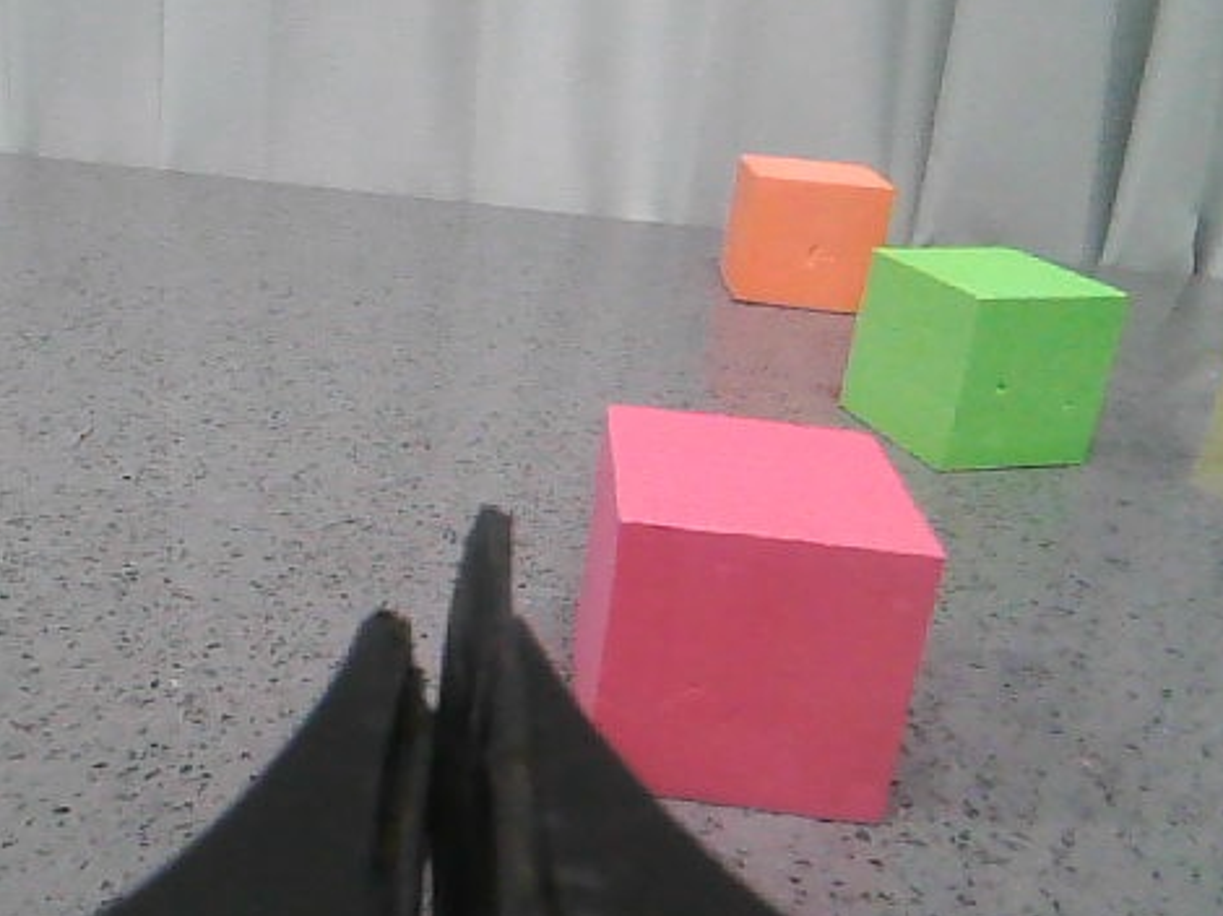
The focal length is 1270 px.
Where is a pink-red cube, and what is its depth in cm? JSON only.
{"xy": [753, 605], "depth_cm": 24.0}
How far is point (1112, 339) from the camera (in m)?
0.43
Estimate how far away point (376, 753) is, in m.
0.09
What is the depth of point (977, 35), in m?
0.70
